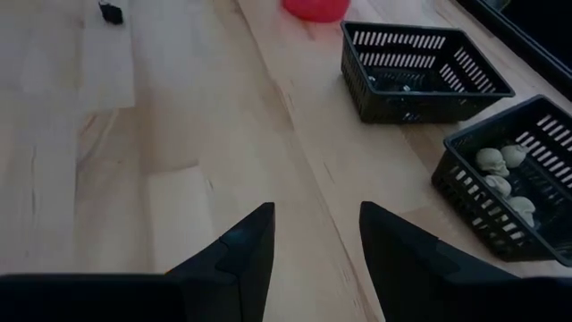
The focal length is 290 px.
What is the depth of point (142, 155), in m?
0.241
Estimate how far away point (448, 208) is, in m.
0.257
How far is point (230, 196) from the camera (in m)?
0.232
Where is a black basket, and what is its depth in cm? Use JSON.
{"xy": [422, 77], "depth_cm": 35.4}
